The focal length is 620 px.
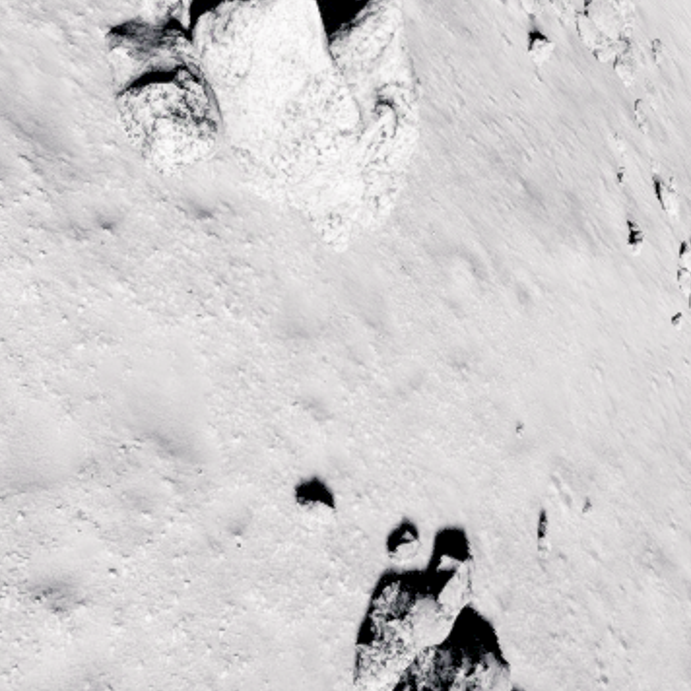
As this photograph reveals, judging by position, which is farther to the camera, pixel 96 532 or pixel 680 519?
pixel 680 519

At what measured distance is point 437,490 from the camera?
10.8 meters

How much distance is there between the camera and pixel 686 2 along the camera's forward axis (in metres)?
25.3

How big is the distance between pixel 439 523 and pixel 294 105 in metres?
7.00

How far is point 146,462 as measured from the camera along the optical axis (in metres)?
7.22

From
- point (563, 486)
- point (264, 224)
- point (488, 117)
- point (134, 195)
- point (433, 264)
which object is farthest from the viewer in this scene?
point (488, 117)

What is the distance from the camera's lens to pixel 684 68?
23.8 m

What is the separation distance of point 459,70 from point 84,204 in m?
9.99

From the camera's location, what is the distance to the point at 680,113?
22777 millimetres

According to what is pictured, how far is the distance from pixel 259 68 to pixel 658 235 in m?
15.7

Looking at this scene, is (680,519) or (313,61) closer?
(313,61)

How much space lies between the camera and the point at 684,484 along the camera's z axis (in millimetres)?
17564

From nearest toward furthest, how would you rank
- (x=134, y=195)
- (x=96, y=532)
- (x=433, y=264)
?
(x=96, y=532) → (x=134, y=195) → (x=433, y=264)

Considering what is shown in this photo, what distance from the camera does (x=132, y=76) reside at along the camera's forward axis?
7872 millimetres

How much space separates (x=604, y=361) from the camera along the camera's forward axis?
15.9 metres

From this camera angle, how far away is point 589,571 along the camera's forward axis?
44.2ft

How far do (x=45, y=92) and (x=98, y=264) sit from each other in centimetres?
230

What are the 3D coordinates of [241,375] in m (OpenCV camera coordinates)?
(-1.45, 0.40, 8.42)

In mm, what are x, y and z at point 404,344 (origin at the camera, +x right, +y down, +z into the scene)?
(979, -36, 10940)

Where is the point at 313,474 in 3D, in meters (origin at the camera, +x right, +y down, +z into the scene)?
(-0.50, 1.83, 8.98)

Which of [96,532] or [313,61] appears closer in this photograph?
[96,532]

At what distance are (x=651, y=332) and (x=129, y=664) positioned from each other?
1620cm

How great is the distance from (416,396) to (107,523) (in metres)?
5.72
